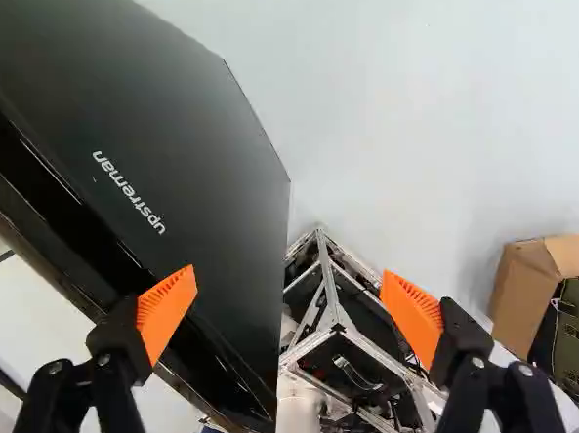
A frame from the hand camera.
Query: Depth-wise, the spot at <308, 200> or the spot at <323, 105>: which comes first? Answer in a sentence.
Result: The spot at <323, 105> is the nearer one.
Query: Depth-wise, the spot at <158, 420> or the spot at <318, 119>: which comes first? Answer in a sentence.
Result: The spot at <318, 119> is the nearer one.
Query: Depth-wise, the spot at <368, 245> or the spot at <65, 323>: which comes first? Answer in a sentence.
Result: The spot at <368, 245> is the nearer one.
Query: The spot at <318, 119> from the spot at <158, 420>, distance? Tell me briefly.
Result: Looks like 2.146 m.
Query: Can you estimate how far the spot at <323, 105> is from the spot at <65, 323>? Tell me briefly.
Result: Straight line: 1.726 m.
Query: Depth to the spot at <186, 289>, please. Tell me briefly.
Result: Approximately 0.161 m.
